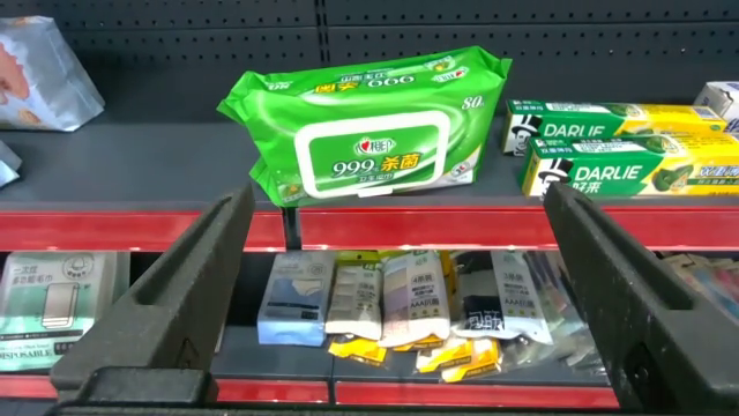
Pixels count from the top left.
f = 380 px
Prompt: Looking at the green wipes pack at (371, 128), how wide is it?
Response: The estimated width of the green wipes pack at (371, 128) is 11.0 centimetres.

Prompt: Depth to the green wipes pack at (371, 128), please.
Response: Relative to the camera, the green wipes pack at (371, 128) sits at a depth of 29.2 centimetres.

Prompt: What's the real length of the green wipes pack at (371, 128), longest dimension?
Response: Lengthwise, the green wipes pack at (371, 128) comes in at around 18.8 centimetres.

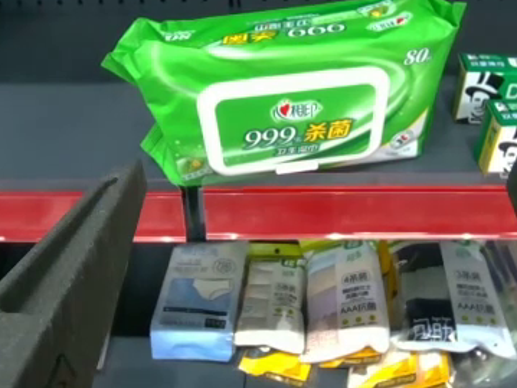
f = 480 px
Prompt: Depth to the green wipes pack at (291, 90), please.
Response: Relative to the camera, the green wipes pack at (291, 90) sits at a depth of 29.5 centimetres.

